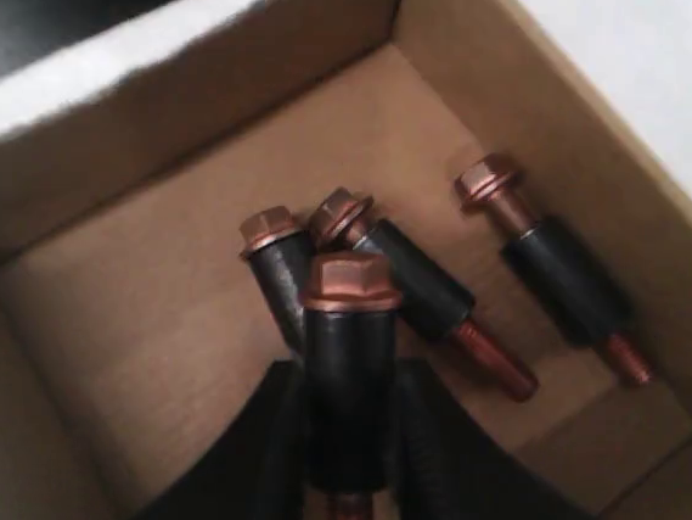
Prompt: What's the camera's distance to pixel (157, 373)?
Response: 174 mm.

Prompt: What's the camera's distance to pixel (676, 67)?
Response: 214 mm.

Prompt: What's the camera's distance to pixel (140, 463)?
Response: 168 mm.

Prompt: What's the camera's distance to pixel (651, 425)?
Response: 179 mm.

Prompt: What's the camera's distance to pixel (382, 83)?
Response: 195 mm.

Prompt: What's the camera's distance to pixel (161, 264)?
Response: 180 mm.

